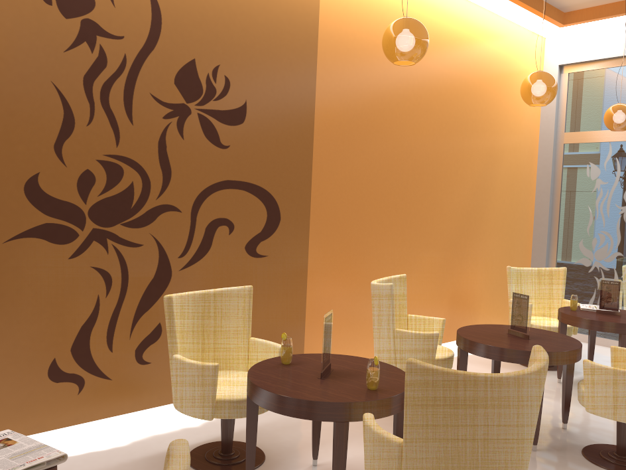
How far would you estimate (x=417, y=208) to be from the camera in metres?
6.04

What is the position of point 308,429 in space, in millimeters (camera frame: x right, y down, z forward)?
(-30, 1366, 4148)

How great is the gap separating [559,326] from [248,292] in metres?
3.22

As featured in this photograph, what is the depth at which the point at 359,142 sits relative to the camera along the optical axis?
212 inches

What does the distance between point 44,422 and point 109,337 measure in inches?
24.6

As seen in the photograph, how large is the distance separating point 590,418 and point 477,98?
11.9 ft

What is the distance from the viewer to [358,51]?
17.4ft

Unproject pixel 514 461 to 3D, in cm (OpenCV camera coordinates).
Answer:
(78, 88, 227)

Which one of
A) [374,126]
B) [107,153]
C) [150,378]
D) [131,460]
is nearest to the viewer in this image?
[131,460]

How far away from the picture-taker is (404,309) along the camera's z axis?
5.00 m

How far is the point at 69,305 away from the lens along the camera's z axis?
370 centimetres

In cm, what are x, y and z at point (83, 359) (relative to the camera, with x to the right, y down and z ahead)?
(-147, 80, 379)

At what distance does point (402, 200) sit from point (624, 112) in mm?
2497

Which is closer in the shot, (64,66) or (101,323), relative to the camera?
(64,66)

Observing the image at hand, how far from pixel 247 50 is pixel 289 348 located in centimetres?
239

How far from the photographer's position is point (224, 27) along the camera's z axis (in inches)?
170

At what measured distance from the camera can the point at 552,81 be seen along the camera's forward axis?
4816mm

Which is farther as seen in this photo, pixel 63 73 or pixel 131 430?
pixel 131 430

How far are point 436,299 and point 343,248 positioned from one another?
159 centimetres

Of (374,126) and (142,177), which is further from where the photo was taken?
(374,126)

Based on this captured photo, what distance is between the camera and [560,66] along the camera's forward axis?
7.54m

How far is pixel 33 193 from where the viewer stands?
3.51 m

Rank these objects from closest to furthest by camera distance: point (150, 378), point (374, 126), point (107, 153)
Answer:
point (107, 153)
point (150, 378)
point (374, 126)
